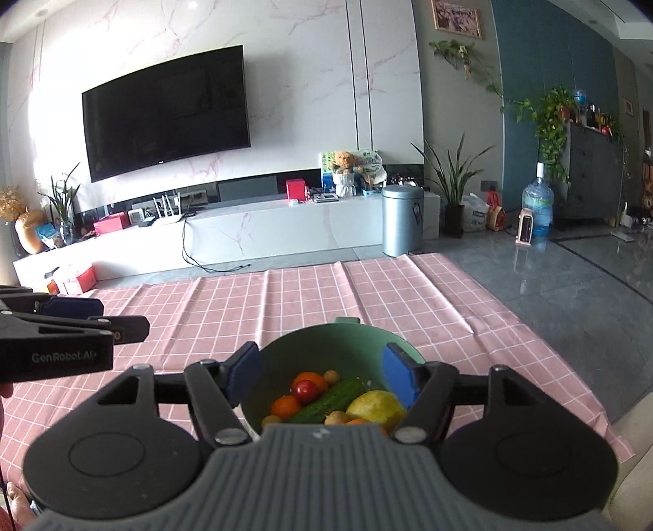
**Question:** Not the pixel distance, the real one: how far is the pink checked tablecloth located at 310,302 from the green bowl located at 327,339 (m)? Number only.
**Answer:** 0.21

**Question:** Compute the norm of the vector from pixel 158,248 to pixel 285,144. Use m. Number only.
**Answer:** 1.08

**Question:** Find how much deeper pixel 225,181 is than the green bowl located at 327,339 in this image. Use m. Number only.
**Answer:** 1.59

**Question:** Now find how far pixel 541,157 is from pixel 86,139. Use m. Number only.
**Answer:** 3.67

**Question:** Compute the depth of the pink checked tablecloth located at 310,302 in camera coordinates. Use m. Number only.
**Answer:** 0.59

